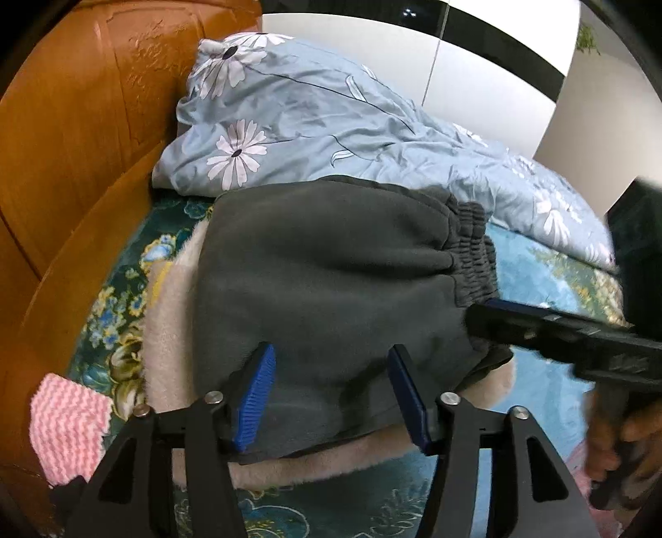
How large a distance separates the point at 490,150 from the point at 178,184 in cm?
118.7

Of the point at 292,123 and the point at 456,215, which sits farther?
the point at 292,123

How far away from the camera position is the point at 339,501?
0.732 ft

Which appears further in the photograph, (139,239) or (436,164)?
(436,164)

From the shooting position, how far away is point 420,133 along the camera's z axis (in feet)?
1.922

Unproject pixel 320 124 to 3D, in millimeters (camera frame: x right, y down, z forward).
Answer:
(-18, -315, 434)

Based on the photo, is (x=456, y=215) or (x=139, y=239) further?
(x=139, y=239)

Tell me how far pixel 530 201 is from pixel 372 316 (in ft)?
2.265

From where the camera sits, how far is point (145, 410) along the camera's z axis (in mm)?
59

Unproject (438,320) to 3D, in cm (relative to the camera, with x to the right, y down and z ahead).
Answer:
(6.1, 2.1, 13.3)

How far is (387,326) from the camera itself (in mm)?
127

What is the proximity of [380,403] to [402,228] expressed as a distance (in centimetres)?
9.8

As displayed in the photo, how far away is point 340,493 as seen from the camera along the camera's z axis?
230 mm

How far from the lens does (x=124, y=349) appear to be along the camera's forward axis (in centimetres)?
26.7

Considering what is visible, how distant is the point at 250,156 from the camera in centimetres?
41.6

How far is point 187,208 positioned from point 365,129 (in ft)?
1.325

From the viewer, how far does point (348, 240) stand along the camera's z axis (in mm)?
133

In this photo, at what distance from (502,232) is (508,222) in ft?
0.113

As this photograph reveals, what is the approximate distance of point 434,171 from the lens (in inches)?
19.47

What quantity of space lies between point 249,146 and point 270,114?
0.078 metres

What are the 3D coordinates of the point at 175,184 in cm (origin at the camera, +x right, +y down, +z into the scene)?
(-31.7, -20.4, 42.4)

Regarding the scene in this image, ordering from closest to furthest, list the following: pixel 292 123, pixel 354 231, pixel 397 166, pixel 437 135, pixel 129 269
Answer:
pixel 354 231
pixel 129 269
pixel 292 123
pixel 397 166
pixel 437 135

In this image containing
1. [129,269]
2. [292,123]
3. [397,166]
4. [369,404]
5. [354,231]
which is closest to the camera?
[369,404]
